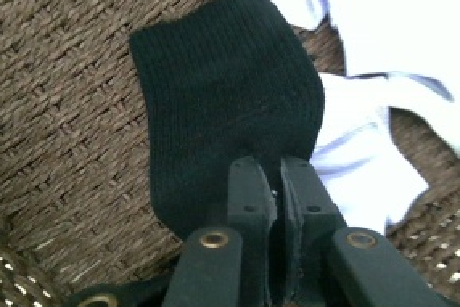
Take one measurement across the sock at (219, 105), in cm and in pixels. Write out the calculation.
Physical size ≈ 8.5 cm
Opposite edges: (150, 140), (310, 60)
Apparent size = √((310 − 150)² + (140 − 60)²) = 179 px
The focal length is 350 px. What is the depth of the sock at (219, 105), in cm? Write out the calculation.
Depth = focal length × physical size / apparent size = 350 × 8.5 / 179 = 16.6 cm
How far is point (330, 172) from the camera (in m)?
0.18
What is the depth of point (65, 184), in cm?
18.5
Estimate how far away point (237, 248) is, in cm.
6.9
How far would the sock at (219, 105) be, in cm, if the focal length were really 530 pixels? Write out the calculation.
Depth = focal length × physical size / apparent size = 530 × 8.5 / 179 = 25.2 cm
